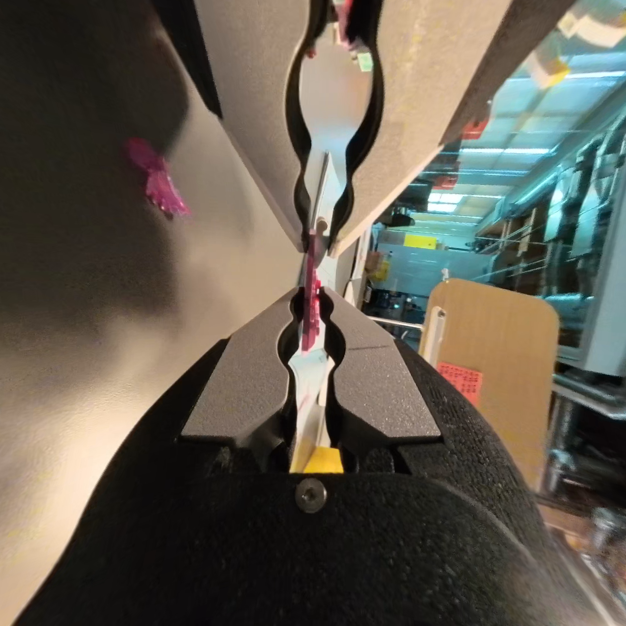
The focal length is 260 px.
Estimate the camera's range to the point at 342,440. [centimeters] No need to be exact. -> Roughly 7 centimeters.
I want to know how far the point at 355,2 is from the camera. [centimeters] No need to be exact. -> Depth: 6 centimeters.
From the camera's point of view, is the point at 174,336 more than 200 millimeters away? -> no
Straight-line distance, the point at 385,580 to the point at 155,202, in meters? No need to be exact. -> They're about 0.12 meters apart.
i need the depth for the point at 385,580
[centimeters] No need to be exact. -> Approximately 4 centimeters.
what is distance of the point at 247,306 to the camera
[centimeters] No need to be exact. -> Its depth is about 17 centimeters.
